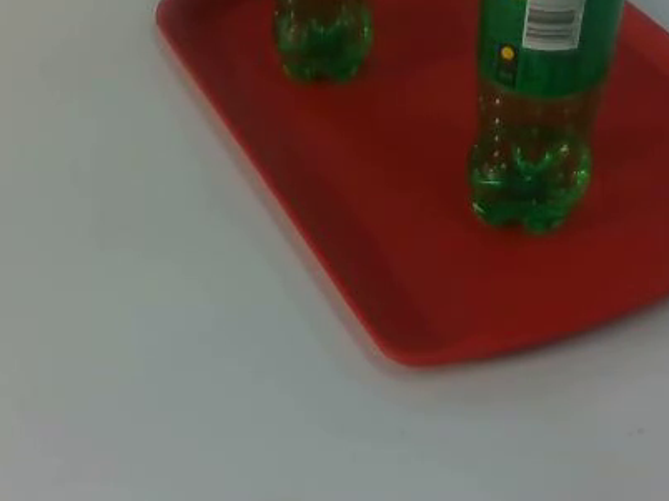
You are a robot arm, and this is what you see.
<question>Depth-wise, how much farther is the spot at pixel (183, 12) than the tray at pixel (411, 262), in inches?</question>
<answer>The spot at pixel (183, 12) sits 5.6 inches further back.</answer>
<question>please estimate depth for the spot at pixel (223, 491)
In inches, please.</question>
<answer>Close to 17.7 inches.</answer>
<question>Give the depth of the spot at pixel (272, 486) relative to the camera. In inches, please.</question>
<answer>17.7 inches from the camera.</answer>
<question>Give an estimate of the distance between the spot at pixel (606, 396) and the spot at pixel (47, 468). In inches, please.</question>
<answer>Around 10.2 inches, point to point.</answer>
